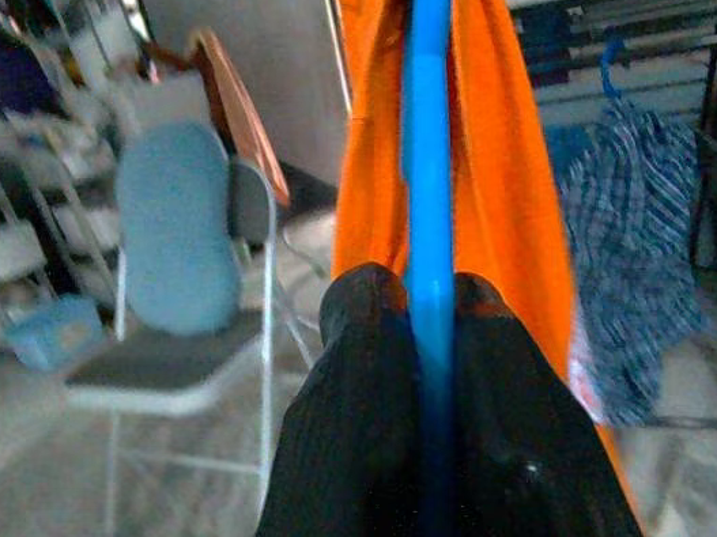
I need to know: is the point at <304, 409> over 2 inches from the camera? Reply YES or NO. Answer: YES
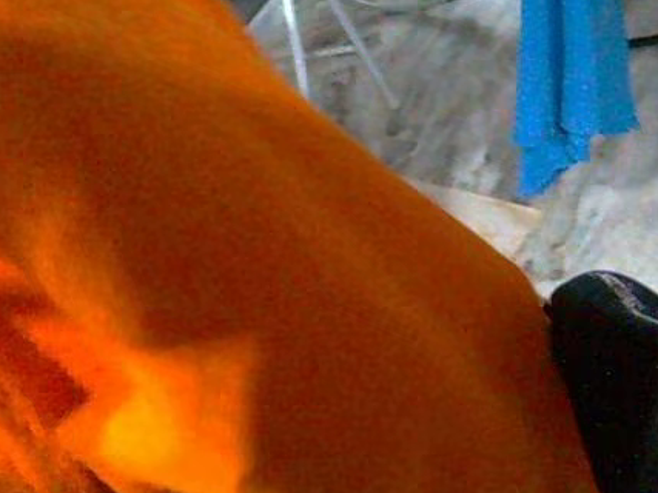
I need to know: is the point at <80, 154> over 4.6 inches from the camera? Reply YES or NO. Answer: NO
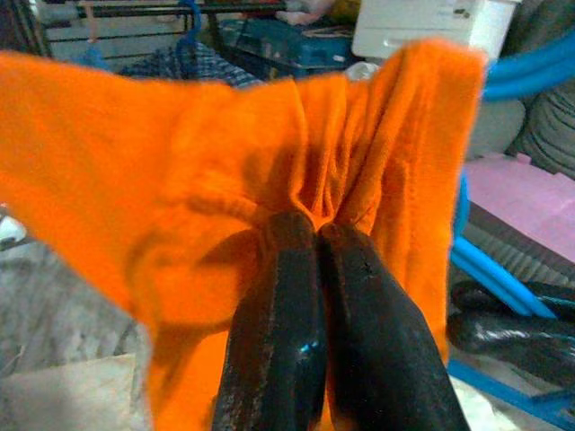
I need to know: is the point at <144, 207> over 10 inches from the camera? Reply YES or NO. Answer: NO
